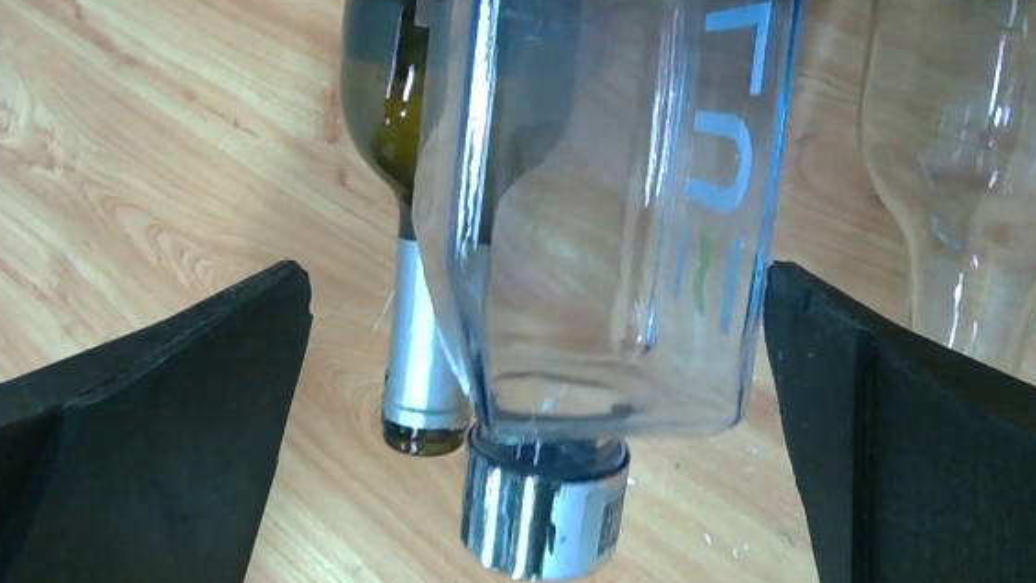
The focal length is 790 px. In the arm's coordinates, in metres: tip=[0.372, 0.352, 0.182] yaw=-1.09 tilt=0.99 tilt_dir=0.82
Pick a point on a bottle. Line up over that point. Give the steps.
Bottle: pixel (426, 411)
Going straight down, the gripper lands at: (534, 280)
Error right in the picture: about -0.075 m
Error up in the picture: about -0.049 m
Picture right, in the arm's axes = (cos(yaw), sin(yaw)) = (cos(-1.09), sin(-1.09)) = (0.462, -0.887)
Picture up, in the arm's axes = (-sin(yaw), cos(yaw)) = (0.887, 0.462)
Move = error right * picture right + error up * picture up = -0.075 * (0.462, -0.887) + (-0.049) * (0.887, 0.462) = (-0.078, 0.044) m
Target = tip + move = (0.372, 0.352) + (-0.078, 0.044) = (0.294, 0.396) m
Distance to move = sqrt((-0.078)^2 + 0.044^2) = 0.090 m
Lined up before the move (within 0.02 m)? 0.090 >= 0.02, so no
